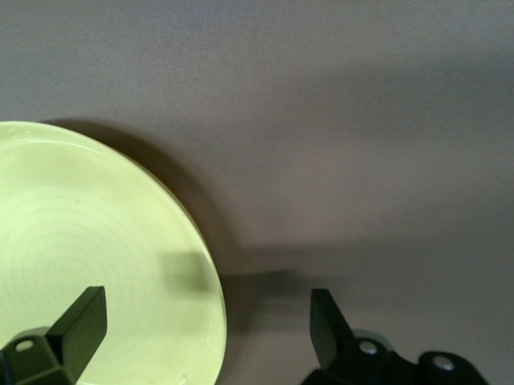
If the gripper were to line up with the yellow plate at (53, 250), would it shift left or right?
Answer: left
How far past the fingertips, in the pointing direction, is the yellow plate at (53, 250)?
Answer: 2.3 cm
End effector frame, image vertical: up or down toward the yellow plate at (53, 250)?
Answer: up
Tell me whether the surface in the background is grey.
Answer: Yes, the background surface is grey.
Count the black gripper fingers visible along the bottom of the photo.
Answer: Two fingers
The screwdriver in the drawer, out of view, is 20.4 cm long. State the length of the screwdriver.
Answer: The screwdriver is 20.4 cm long.
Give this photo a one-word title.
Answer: Plate
